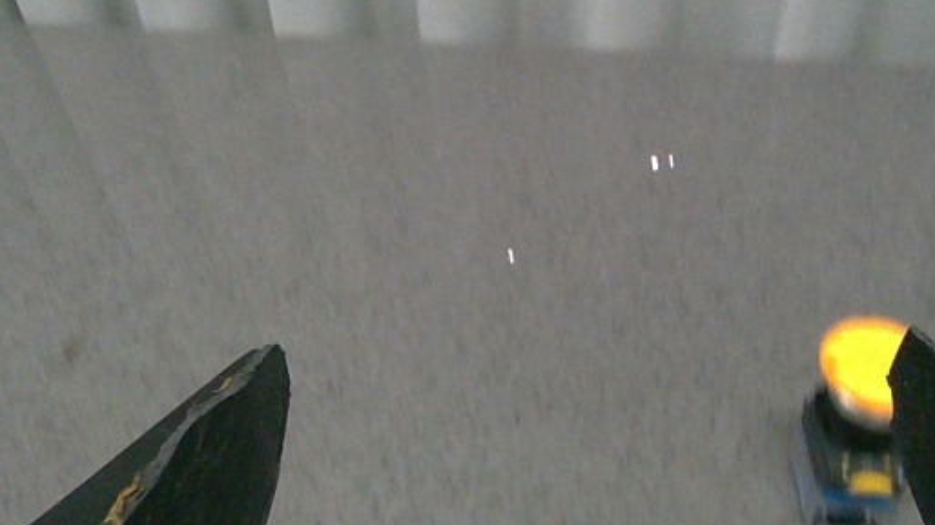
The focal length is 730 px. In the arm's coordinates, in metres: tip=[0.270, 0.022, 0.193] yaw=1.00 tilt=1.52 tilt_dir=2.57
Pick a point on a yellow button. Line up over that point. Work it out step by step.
Yellow button: pixel (853, 422)
Going straight down, the gripper lands: below the image
Offset right in the image ~ 0.105 m
Offset up in the image ~ 0.092 m
Image right, in the arm's axes = (cos(yaw), sin(yaw)) = (cos(1.00), sin(1.00)) = (0.540, 0.841)
Image up, in the arm's axes = (-sin(yaw), cos(yaw)) = (-0.841, 0.540)
Move = offset right * image right + offset up * image up = 0.105 * (0.540, 0.841) + 0.092 * (-0.841, 0.540) = (-0.021, 0.138) m
Target = tip + move = (0.270, 0.022) + (-0.021, 0.138) = (0.249, 0.160) m
Distance to move = sqrt((-0.021)**2 + 0.138**2) = 0.140 m
Lined up before the move (within 0.02 m)? 0.140 >= 0.02, so no
